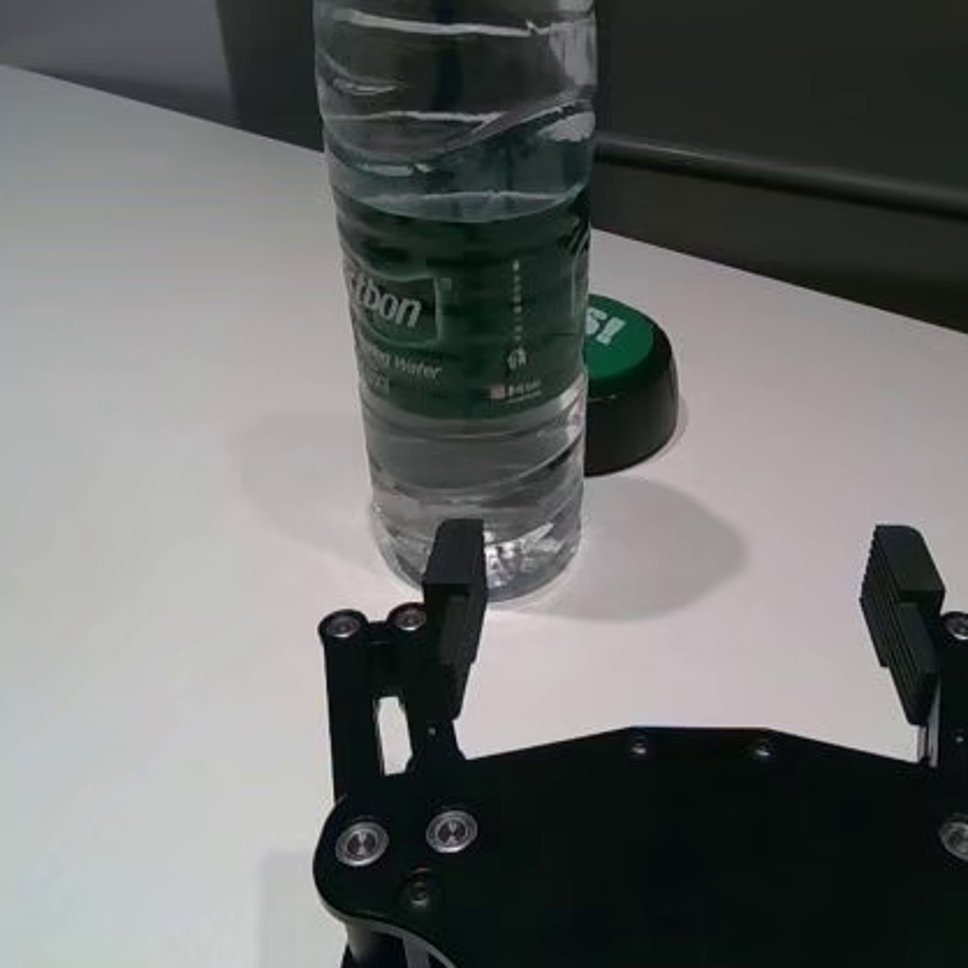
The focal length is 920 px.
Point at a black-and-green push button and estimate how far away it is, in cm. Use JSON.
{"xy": [628, 355], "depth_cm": 34.1}
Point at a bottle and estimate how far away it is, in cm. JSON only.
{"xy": [413, 68], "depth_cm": 18.9}
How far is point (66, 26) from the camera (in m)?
0.659
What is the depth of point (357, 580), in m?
0.292
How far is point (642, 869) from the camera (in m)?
0.099
